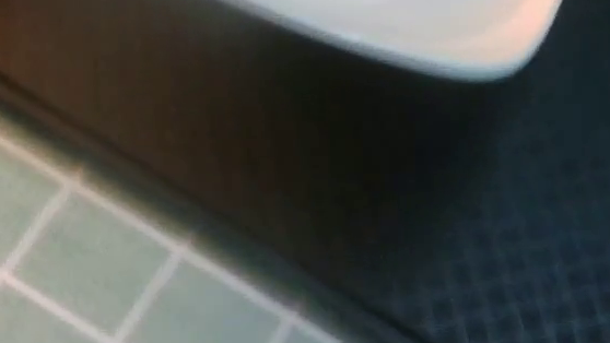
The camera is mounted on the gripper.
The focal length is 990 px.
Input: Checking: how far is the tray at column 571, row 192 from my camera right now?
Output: 0.375 metres.
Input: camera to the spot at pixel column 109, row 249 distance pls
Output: 0.380 metres.
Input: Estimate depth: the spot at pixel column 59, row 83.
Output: 0.399 metres.
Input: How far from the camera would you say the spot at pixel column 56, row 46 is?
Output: 0.405 metres.
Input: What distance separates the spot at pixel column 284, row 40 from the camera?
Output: 0.402 metres.
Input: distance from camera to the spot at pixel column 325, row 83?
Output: 0.394 metres.
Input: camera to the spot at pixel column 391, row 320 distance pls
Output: 0.362 metres.
